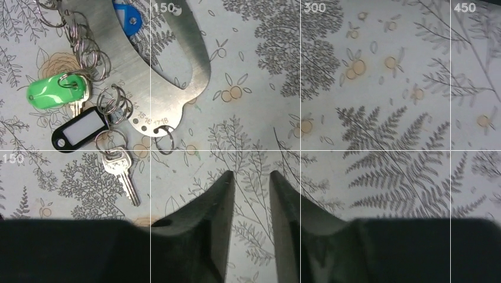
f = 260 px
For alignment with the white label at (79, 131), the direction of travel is left.
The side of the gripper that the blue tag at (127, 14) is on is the left.
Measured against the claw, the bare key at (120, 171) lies left.
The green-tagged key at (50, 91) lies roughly 172 mm from the fingertips.
